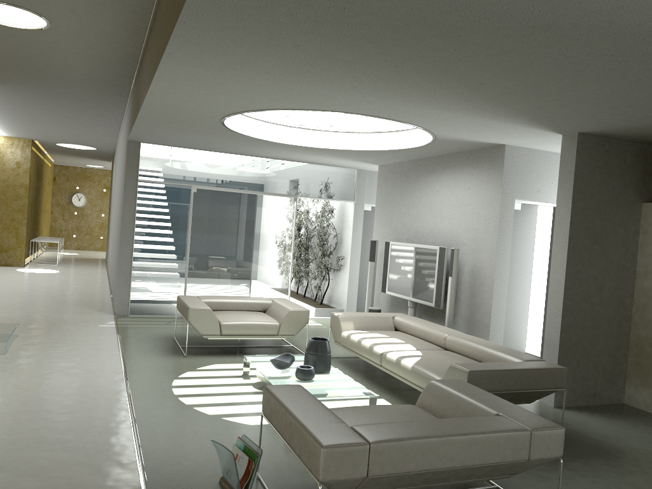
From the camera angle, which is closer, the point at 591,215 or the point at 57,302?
the point at 591,215

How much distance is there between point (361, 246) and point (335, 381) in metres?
5.46

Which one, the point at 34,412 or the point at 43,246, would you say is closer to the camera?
the point at 34,412

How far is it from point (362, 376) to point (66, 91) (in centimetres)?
598

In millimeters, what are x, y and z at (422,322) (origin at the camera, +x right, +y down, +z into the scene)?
(1117, 903, 6539)

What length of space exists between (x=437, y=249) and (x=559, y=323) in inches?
78.1

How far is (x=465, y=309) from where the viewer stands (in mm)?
6955

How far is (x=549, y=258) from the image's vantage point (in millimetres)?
6988

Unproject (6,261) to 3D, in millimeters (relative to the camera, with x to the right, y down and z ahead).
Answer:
(-8170, 431, 14419)

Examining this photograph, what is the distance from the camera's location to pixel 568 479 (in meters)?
3.85

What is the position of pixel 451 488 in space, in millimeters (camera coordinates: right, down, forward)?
(794, 1545, 3581)

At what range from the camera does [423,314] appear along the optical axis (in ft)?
25.7

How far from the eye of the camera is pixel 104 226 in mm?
22632

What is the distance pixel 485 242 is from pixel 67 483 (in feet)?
16.4

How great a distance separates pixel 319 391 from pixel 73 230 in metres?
20.1

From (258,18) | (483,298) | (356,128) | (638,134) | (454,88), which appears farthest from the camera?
(356,128)

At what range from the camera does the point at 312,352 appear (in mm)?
5366

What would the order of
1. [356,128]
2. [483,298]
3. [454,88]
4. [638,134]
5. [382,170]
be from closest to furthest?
[454,88] → [638,134] → [483,298] → [356,128] → [382,170]

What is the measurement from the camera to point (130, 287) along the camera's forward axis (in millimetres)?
8783

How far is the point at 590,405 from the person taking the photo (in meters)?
5.72

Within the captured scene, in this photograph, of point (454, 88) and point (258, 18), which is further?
point (454, 88)

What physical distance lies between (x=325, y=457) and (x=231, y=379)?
3233 mm

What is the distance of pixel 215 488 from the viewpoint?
3.33m
